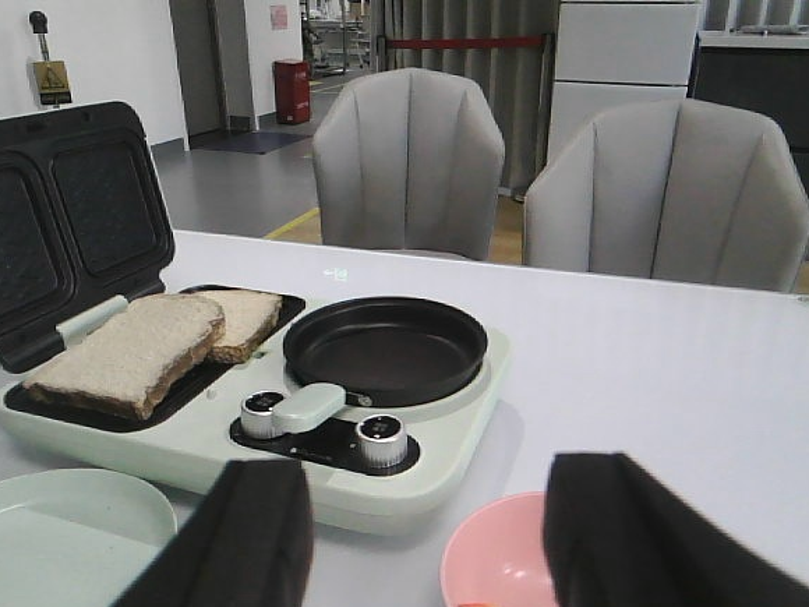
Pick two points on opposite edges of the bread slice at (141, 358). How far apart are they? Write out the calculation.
True span: about 13.1 cm
Endpoints: (76, 405), (218, 304)
Span in the image = sqrt((218 - 76)^2 + (405 - 304)^2) = 174 px
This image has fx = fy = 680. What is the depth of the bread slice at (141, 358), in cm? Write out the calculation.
Distance from the camera = focal length * true span / span in the image = 680 * 13.1 / 174 = 51.2 cm
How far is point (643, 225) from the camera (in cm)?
130.0
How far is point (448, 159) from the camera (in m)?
1.777
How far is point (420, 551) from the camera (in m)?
0.445
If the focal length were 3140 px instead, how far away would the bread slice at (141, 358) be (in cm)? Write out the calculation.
Distance from the camera = focal length * true span / span in the image = 3140 * 13.1 / 174 = 236.4 cm
